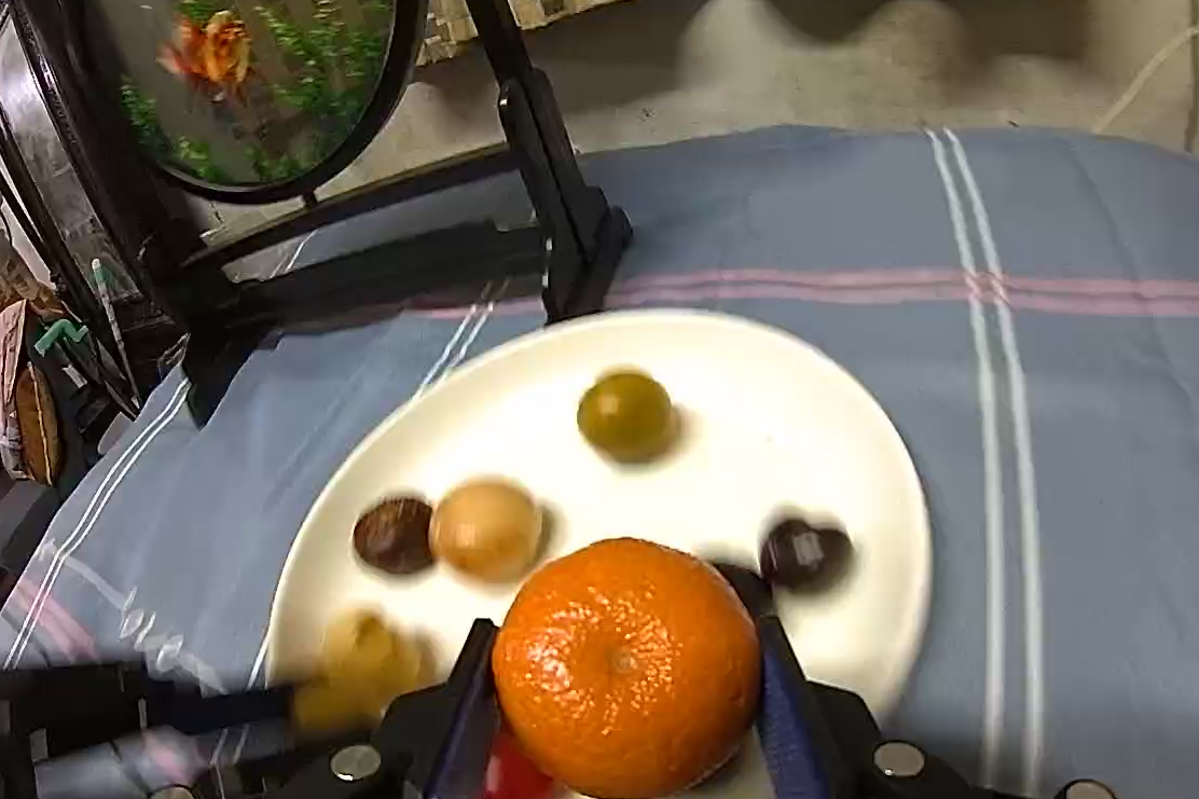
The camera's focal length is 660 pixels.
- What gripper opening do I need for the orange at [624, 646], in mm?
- 45 millimeters.
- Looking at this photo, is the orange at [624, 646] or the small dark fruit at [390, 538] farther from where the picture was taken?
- The small dark fruit.
